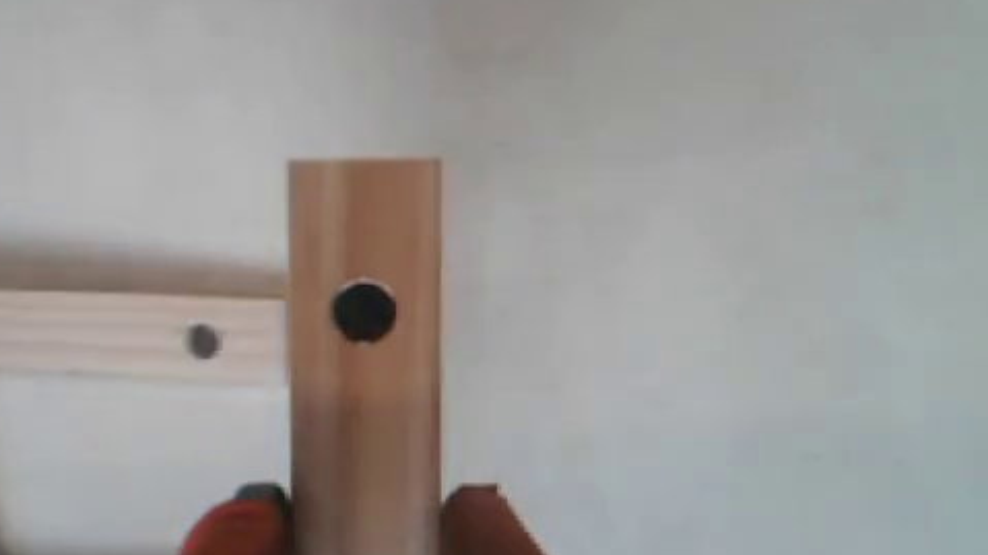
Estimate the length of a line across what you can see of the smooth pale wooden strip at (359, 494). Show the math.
Actual size ≈ 1.5 cm
Edges: (293, 494), (437, 495)
Size in pixels = √((437 - 293)² + (495 - 494)²) = 144 px
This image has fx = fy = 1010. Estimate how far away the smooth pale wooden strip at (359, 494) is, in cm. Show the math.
Distance from the camera = focal length × actual size / size in pixels = 1010 × 1.5 / 144 = 10.5 cm
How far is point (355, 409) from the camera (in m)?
0.104
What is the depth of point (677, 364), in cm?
18.7
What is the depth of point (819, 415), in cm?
18.0
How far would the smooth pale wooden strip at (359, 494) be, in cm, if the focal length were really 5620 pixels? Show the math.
Distance from the camera = focal length × actual size / size in pixels = 5620 × 1.5 / 144 = 58.5 cm
